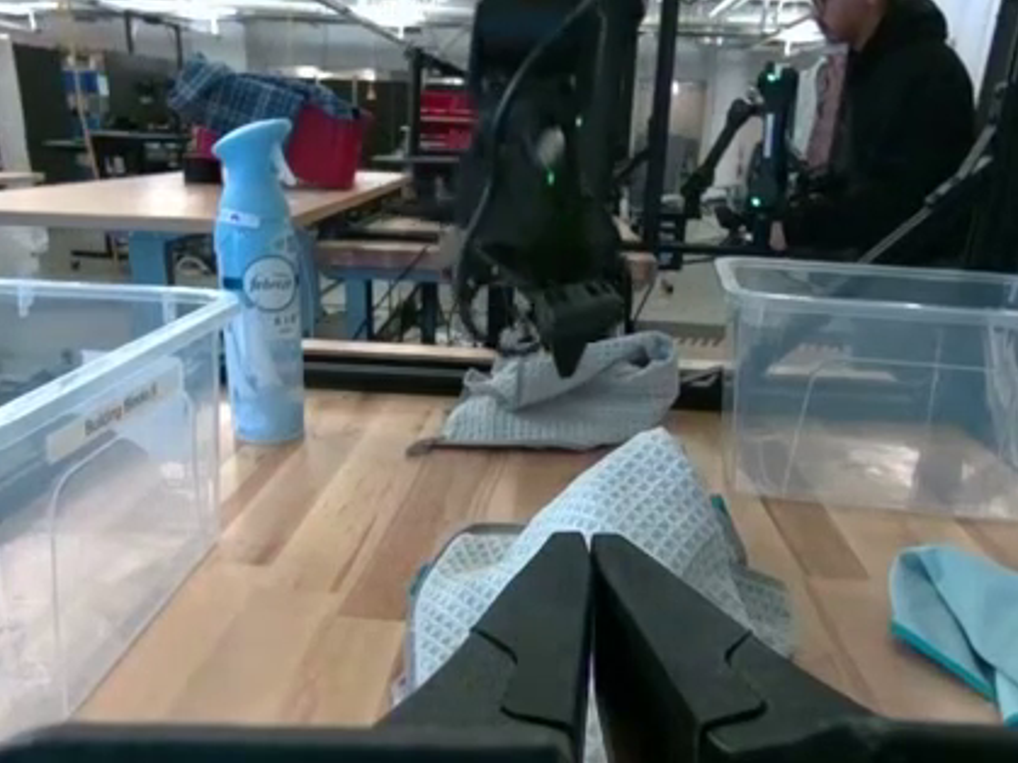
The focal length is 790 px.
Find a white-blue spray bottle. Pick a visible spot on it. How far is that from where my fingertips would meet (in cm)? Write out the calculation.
Where the fingertips would meet: pixel (596, 574), depth ~ 11.0 cm
White-blue spray bottle: pixel (256, 236), depth ~ 58.0 cm
Forward = object depth - fingertip depth = 58.0 - 11.0 = 47.0 cm
Right of the fingertips ~ -20.7 cm
Down from the fingertips ~ -16.7 cm
Distance = sqrt(forward**2 + right**2 + down**2) = sqrt(47.0**2 + (-20.7)**2 + (-16.7)**2) = 54.0 cm
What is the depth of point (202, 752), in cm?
3.5
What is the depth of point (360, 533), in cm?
50.3
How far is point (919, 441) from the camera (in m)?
0.547
